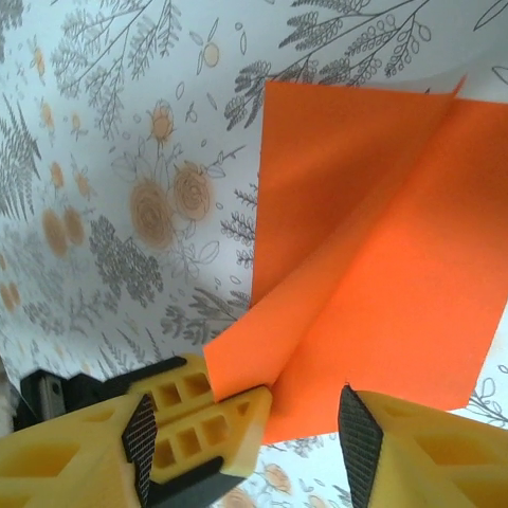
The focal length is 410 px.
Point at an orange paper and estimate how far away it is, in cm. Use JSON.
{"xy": [401, 198], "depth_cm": 13.4}
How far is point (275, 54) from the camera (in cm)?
15.3
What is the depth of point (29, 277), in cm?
41.9
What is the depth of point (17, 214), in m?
0.391
